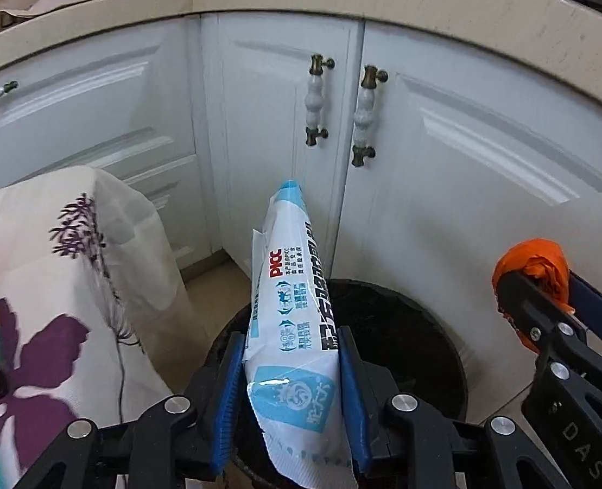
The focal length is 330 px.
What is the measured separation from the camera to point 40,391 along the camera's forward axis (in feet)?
0.342

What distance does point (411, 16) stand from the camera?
0.224 metres

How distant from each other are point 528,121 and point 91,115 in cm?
64.2

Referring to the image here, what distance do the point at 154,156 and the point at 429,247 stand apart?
0.559 meters

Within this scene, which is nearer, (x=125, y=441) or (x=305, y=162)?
(x=125, y=441)

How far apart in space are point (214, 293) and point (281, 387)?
0.820m

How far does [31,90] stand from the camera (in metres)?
0.378

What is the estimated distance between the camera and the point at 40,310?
137 mm

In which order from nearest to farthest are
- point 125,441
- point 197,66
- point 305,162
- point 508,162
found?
1. point 125,441
2. point 508,162
3. point 305,162
4. point 197,66

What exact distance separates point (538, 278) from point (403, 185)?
0.806 feet

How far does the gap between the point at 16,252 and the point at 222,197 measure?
0.619 m

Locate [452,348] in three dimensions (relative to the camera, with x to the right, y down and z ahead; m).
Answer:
(0.171, 0.114, 0.332)

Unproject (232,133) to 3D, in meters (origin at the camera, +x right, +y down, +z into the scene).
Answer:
(-0.130, -0.213, 0.606)

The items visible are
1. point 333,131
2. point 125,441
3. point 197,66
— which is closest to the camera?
point 125,441

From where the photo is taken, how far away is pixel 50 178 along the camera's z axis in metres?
0.242

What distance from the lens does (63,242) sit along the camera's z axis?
178mm

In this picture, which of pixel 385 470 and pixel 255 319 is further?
pixel 255 319

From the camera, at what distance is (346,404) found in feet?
0.293

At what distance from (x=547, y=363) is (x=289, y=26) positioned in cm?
43.8

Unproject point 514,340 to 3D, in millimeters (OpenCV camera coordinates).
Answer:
(234, 101, 297)

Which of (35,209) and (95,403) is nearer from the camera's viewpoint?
(95,403)

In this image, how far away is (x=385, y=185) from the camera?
37.5 centimetres

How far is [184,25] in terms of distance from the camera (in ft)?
1.644
